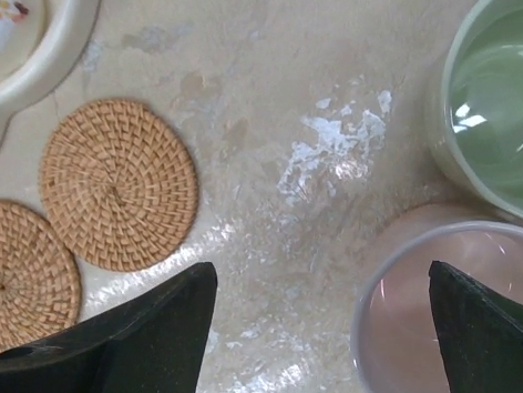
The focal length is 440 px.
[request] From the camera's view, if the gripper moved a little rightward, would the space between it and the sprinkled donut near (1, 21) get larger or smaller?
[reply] larger
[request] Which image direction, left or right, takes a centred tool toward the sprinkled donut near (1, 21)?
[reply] left
